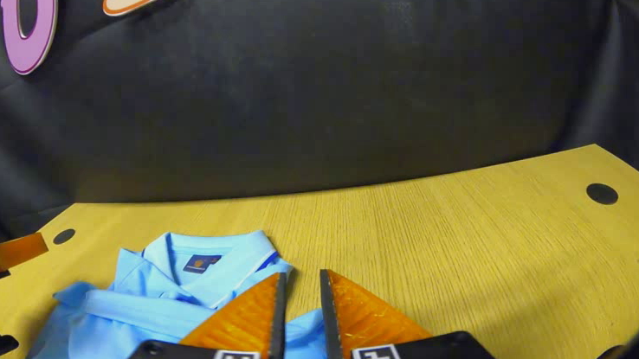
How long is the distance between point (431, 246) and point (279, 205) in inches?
8.47

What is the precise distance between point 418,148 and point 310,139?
14.6 cm

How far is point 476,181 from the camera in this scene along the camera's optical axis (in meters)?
0.340

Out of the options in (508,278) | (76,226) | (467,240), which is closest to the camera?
(508,278)

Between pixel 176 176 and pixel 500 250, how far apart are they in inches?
17.35

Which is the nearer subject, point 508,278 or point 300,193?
point 508,278

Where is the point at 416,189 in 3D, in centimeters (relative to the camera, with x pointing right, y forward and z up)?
(13.0, 35.7, -1.6)

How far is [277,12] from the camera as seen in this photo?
251mm

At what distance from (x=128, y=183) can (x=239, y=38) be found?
0.337 meters

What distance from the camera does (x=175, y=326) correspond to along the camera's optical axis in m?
0.184

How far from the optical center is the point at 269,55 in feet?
0.926

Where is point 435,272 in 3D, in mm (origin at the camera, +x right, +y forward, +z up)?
(105, 222, -98)

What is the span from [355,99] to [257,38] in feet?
0.465

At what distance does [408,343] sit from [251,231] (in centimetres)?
28.7

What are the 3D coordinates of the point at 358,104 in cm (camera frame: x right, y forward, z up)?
(4.8, 31.7, 10.1)

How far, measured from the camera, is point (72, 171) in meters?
0.375

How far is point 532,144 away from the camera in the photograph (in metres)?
0.346

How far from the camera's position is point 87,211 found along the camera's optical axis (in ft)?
1.374

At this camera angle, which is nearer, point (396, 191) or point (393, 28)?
point (393, 28)

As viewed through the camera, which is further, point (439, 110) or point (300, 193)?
point (300, 193)

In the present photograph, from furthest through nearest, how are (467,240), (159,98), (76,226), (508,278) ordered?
(76,226) > (159,98) > (467,240) > (508,278)

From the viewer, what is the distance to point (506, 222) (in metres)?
0.251

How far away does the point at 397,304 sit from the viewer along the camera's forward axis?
20.1 centimetres
